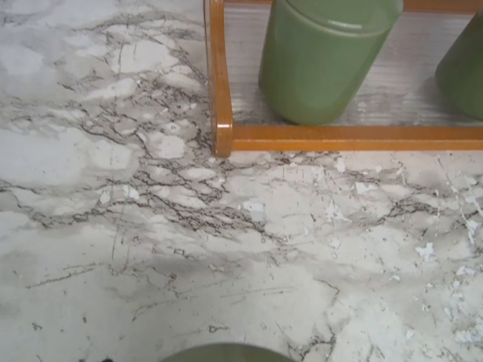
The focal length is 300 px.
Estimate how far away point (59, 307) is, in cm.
17.1
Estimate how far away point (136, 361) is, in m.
0.163
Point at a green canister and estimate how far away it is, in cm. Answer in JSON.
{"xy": [338, 4], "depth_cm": 15.7}
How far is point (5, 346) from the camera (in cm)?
16.0
